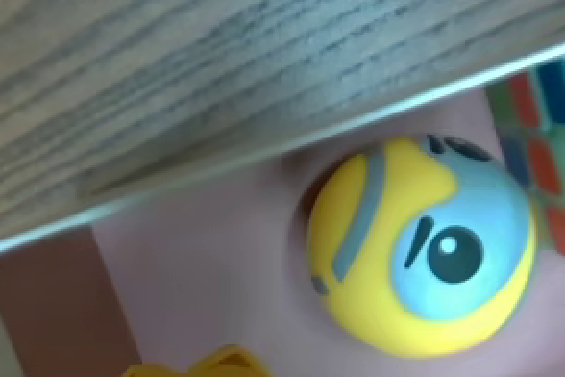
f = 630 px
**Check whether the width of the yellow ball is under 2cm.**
no

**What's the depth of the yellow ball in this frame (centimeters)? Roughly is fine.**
14cm

